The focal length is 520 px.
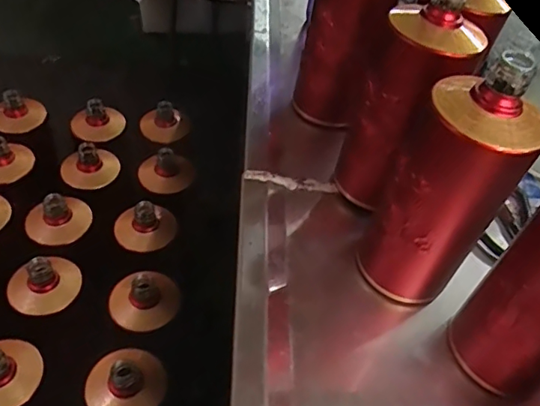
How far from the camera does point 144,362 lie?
55.9 centimetres

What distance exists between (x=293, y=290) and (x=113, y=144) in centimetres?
45.5

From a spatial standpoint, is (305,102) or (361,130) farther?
(305,102)

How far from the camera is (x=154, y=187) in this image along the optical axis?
0.734m

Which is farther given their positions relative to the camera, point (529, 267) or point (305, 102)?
point (305, 102)

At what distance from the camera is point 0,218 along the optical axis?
0.664m

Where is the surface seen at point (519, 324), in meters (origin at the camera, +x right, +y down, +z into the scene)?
(0.168, 0.082, 0.354)

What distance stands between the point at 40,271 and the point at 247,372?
317 millimetres

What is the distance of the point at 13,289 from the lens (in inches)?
23.28

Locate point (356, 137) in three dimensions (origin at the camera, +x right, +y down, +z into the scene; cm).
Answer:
(8.6, -6.5, 51.8)

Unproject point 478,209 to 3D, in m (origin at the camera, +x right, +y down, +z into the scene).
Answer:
(0.152, 0.005, 0.381)

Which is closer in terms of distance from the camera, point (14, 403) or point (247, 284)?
point (247, 284)

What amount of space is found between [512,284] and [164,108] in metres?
0.586

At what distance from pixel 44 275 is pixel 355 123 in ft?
1.227

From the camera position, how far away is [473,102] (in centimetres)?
33.5

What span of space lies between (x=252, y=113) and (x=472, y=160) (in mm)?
272

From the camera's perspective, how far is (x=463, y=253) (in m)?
0.414

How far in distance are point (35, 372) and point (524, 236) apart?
47.8cm

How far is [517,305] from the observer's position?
1.148 feet

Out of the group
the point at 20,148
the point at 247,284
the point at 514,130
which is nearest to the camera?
the point at 514,130

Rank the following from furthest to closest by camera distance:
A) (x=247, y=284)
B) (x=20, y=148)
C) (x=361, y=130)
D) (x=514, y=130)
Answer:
(x=20, y=148) > (x=361, y=130) > (x=247, y=284) > (x=514, y=130)

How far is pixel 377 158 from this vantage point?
513mm

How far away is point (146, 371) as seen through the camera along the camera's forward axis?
0.550 m
